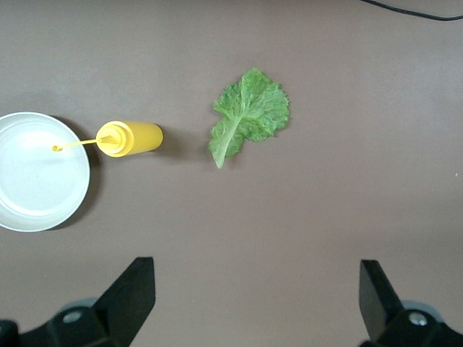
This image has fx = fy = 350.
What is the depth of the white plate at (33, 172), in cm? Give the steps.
Actual size ≈ 19.5 cm
Opposite edges: (40, 113), (40, 231)
Size in the image = 231 - 113 = 118 px
Depth = focal length × actual size / size in the image = 350 × 19.5 / 118 = 57.8 cm
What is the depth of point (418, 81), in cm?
61.5
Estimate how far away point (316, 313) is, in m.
0.62
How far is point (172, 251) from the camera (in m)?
0.61
